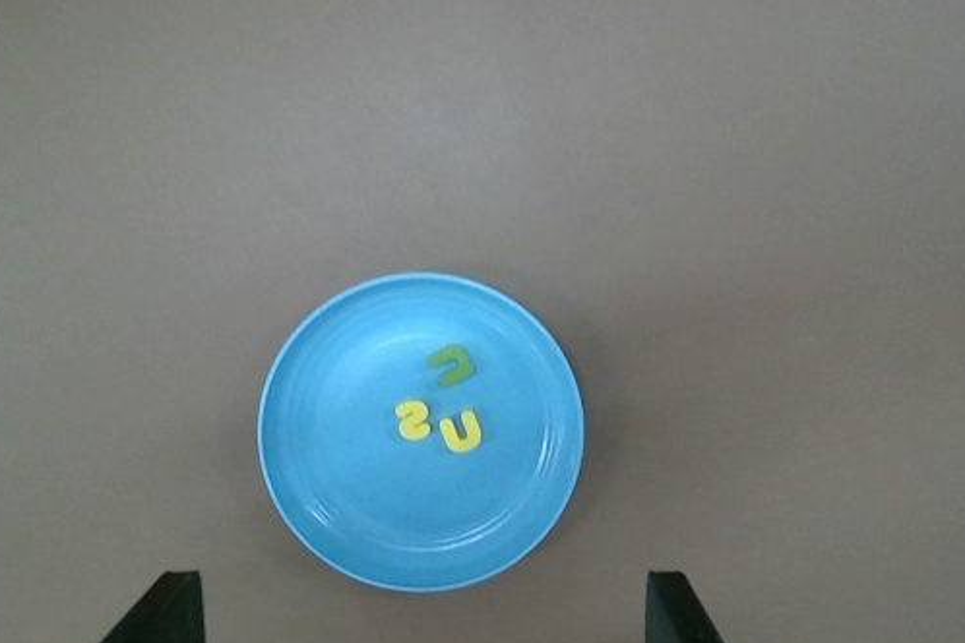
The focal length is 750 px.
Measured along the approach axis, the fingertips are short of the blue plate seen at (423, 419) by 30.4 centimetres.
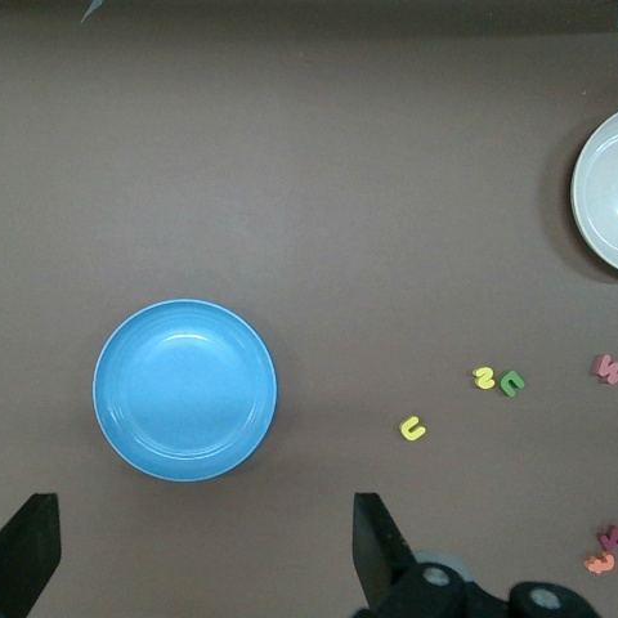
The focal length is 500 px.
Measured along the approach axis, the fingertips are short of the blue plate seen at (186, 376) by 38.8 centimetres.
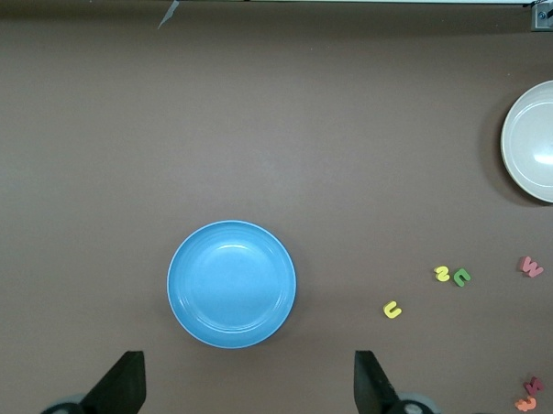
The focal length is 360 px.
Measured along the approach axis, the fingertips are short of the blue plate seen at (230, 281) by 39.3 centimetres.
